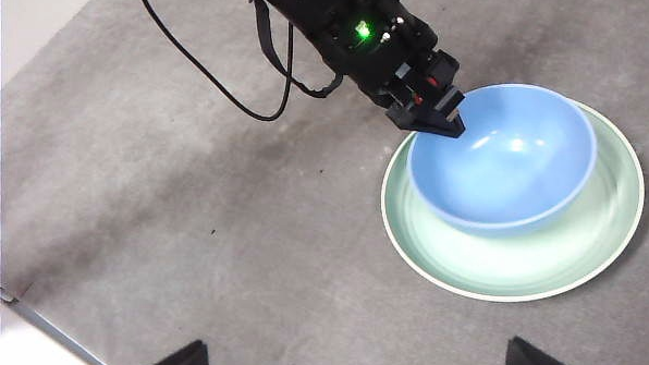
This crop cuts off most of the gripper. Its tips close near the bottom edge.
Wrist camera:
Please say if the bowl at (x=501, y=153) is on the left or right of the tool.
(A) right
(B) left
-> (A)
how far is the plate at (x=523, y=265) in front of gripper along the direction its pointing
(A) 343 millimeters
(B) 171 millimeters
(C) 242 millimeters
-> (C)
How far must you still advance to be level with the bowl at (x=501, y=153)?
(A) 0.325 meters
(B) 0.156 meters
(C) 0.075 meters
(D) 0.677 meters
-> (A)
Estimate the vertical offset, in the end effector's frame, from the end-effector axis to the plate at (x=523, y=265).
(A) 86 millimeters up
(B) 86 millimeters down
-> (B)
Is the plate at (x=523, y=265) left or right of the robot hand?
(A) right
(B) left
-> (A)
